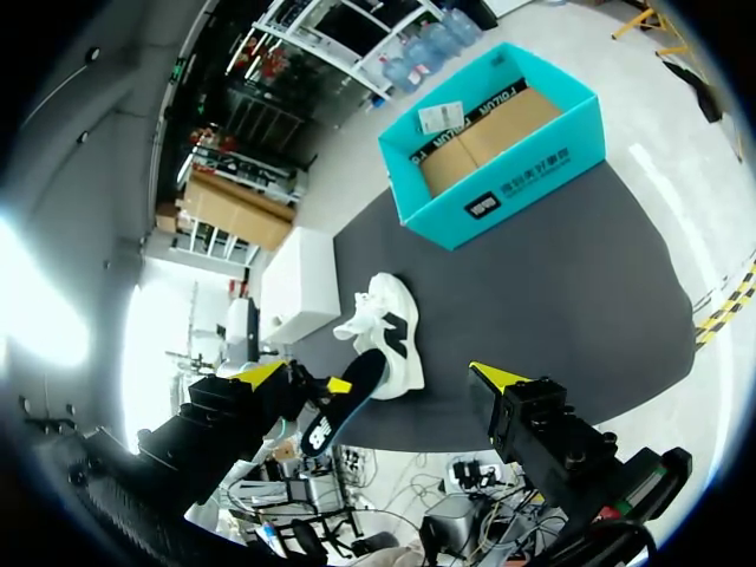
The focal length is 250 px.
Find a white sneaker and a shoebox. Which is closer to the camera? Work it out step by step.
White sneaker: pixel (384, 321), depth ≈ 51.5 cm
Shoebox: pixel (510, 129), depth ≈ 43.3 cm
Depths: 43.3 < 51.5
Answer: shoebox
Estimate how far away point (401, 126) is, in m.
0.512
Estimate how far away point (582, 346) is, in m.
0.286
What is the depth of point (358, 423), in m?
0.612
